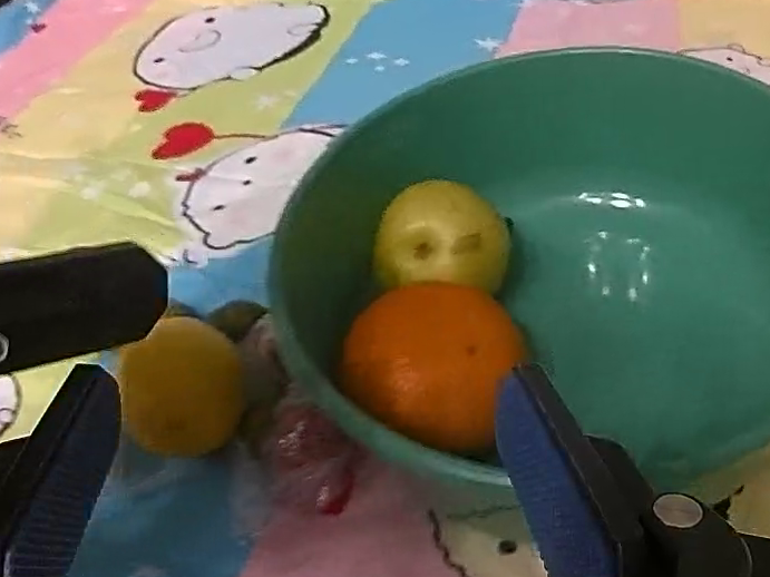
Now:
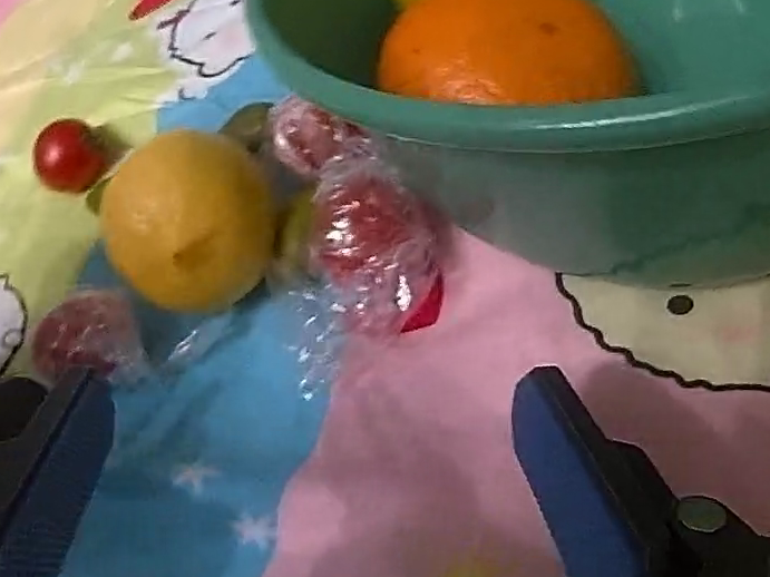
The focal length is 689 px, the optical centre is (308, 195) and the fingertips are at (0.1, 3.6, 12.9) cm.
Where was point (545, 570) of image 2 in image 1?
out of view
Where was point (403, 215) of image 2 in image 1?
[337, 439]
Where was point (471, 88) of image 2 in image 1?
[404, 382]
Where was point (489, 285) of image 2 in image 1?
[383, 500]
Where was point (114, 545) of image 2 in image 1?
out of view
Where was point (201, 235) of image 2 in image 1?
[183, 416]
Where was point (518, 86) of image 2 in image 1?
[436, 394]
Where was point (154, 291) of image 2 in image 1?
[142, 437]
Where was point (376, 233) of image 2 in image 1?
[314, 448]
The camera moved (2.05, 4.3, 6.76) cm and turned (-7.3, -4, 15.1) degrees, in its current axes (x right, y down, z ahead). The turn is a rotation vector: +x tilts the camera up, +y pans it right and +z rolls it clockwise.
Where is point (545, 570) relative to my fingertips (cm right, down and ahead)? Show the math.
Match in image 1: out of view, so can't triangulate
Estimated depth ≈ 11.2 cm
Right of the camera ≈ 4.5 cm
Down from the camera ≈ 7.2 cm
Offset = (right, down, depth) - fingertips = (4.5, 7.2, 11.2) - (0.1, 3.6, 12.9) = (4.4, 3.6, -1.7) cm
Is that point where the fingertips would close? no
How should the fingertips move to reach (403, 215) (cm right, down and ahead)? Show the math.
Match in image 1: (337, 439)
Lens distortion: too large to triangulate
Estimated depth ≈ 16.9 cm
Right of the camera = (x - centre x) * depth / focal length = (403 - 308) * 16.9 / 689 = 2.3 cm
Down from the camera = (y - centre y) * depth / focal length = (215 - 195) * 16.9 / 689 = 0.5 cm
Offset = (right, down, depth) - fingertips = (2.3, 0.5, 16.9) - (0.1, 3.6, 12.9) = (2.2, -3.1, 4.0) cm
Is that point where the fingertips would close? no
